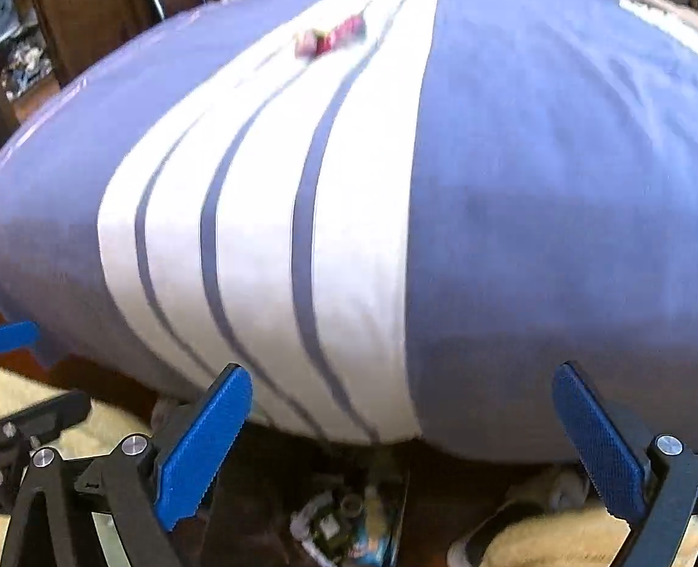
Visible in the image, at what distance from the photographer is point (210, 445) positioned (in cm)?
8.8

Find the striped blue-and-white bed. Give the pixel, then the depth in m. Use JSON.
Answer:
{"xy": [582, 169], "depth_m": 0.143}

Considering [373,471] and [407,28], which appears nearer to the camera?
[407,28]

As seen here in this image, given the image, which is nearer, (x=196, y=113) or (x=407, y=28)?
(x=196, y=113)

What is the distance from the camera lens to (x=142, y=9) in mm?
1147

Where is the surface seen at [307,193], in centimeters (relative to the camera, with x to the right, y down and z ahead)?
(-2.0, -4.1, 16.9)

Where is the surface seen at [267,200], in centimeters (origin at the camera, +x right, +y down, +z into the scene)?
(-4.0, -3.9, 17.3)

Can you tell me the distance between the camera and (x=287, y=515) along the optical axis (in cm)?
48.8

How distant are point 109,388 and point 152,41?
2.319 ft

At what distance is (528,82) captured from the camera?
190 mm

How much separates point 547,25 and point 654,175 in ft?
0.973

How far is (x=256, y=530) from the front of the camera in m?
0.470

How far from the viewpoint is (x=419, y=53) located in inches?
9.66

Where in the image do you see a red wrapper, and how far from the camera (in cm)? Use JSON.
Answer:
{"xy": [333, 35], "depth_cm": 27.7}

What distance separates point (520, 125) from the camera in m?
0.164

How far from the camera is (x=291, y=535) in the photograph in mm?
470

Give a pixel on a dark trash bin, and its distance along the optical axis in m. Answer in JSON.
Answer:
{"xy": [254, 521], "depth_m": 0.479}

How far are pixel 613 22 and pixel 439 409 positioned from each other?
602 millimetres

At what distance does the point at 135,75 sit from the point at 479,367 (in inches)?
21.55

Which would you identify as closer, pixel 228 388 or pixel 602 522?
pixel 228 388

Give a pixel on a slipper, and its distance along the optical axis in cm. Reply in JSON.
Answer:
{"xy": [479, 539], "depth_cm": 41.2}
